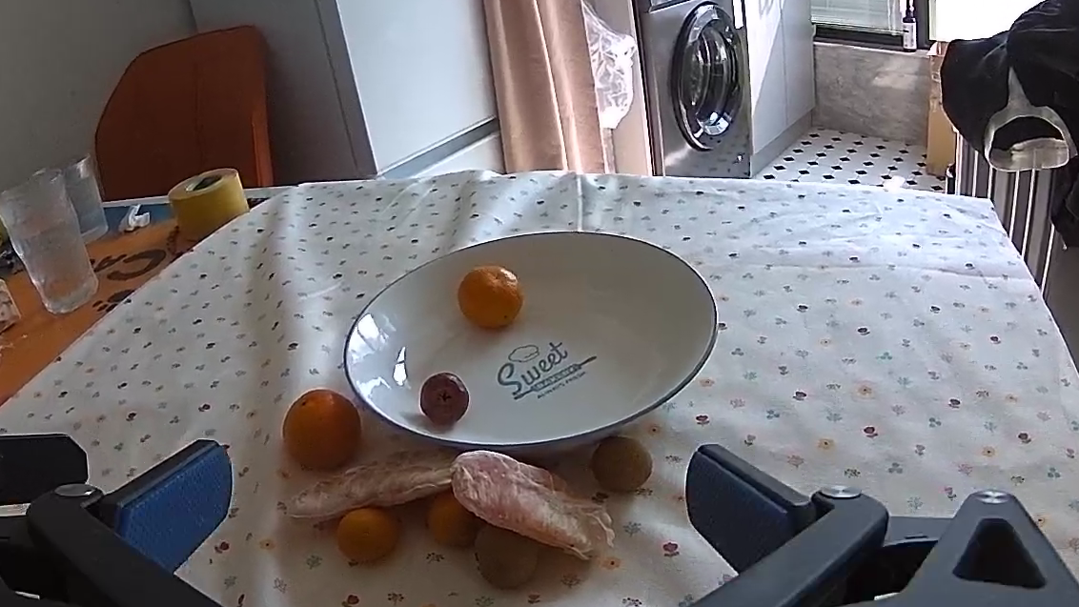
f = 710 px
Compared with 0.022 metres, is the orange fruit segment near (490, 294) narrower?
no

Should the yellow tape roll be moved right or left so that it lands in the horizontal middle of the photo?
right

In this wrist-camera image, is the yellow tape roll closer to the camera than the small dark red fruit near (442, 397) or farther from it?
farther

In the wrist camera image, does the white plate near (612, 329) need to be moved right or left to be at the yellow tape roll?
left

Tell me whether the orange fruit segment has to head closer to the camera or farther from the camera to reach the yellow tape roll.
farther

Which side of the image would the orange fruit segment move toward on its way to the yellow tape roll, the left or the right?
left

